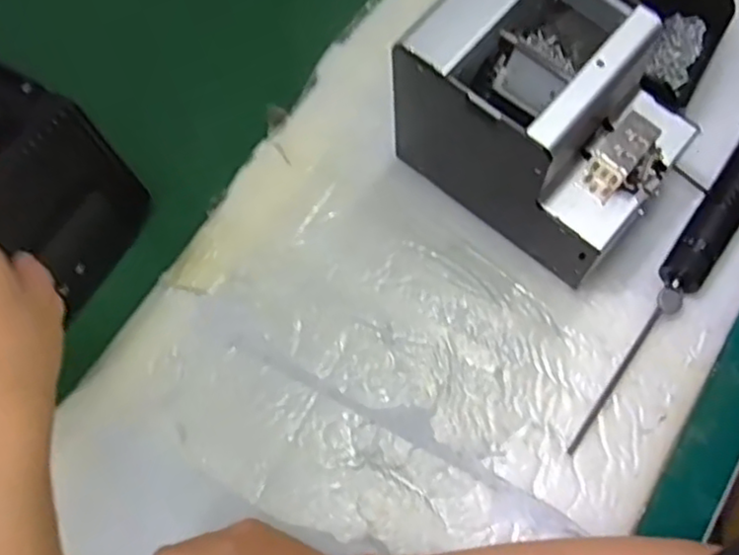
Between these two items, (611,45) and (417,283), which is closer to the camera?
(611,45)

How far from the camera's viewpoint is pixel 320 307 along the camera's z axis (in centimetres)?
53.0

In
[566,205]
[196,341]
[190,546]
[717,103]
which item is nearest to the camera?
[190,546]

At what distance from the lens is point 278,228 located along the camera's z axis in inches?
22.00

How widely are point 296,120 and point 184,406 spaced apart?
246 mm

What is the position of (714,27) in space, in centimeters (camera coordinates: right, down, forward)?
(28.2, -20.4, 55.8)

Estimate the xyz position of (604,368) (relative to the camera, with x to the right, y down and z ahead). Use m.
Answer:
(0.174, 0.068, 0.501)

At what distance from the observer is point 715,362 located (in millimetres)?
501

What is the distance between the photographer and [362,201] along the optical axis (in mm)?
557

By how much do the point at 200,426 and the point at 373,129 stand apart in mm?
267

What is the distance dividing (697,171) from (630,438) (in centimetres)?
22.9

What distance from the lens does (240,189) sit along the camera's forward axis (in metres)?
0.57

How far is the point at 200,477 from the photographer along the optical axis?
49.1cm

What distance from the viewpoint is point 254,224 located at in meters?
0.56

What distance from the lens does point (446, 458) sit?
0.48 m

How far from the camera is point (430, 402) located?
19.72 inches

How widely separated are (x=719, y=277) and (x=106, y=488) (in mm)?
469

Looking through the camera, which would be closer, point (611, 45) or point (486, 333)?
point (611, 45)

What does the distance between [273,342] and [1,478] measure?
0.744 ft

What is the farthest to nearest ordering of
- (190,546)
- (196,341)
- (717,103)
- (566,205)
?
(717,103), (196,341), (566,205), (190,546)

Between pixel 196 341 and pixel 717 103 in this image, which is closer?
pixel 196 341

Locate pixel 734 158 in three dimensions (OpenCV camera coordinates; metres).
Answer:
(0.287, -0.093, 0.530)

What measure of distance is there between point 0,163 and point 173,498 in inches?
9.79
